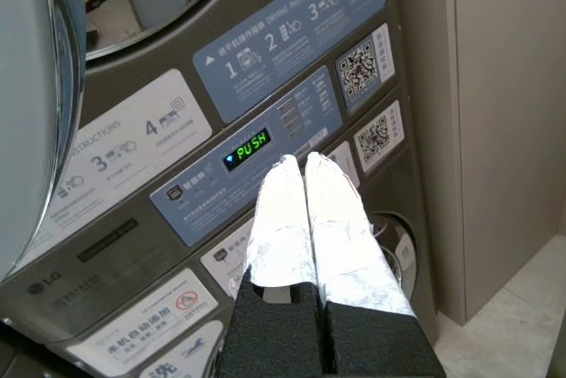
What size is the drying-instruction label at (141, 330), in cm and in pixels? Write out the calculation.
Real size: about 18.8 cm
Opposite edges: (89, 365), (205, 288)
Apparent size = sqrt((205 - 89)^2 + (365 - 288)^2) = 139 px
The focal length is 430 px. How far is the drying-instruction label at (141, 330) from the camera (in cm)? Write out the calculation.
Depth = focal length * real size / apparent size = 430 * 18.8 / 139 = 58.2 cm
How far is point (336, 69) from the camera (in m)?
0.58
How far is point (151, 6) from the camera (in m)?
0.40
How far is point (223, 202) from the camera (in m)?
0.56
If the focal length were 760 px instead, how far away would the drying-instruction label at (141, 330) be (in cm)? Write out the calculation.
Depth = focal length * real size / apparent size = 760 * 18.8 / 139 = 102.8 cm
